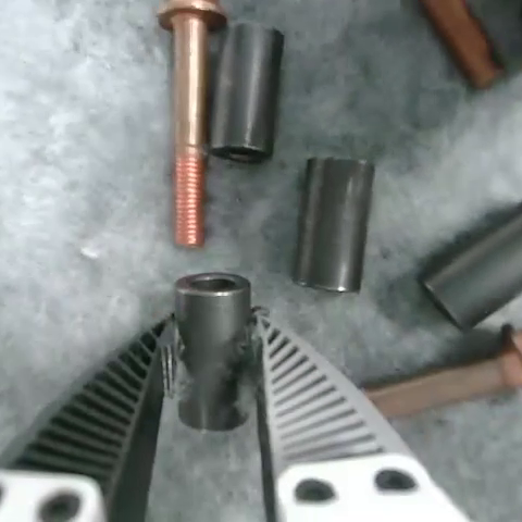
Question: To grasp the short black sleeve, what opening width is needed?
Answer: 1.7cm.

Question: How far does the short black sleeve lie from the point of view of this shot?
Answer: 11.5cm.

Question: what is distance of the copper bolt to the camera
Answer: 13.9cm.

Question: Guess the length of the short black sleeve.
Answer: 3.9cm.

